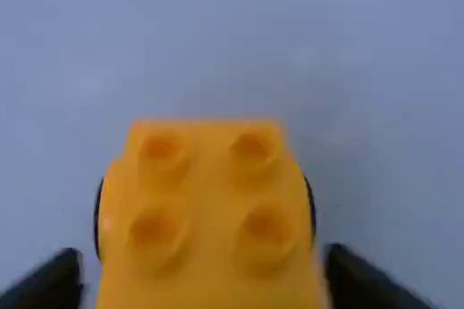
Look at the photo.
Measured in the wrist cam image, the yellow taxi at (202, 215)'s vertical distance from the end effector's aim line is 3 centimeters up.
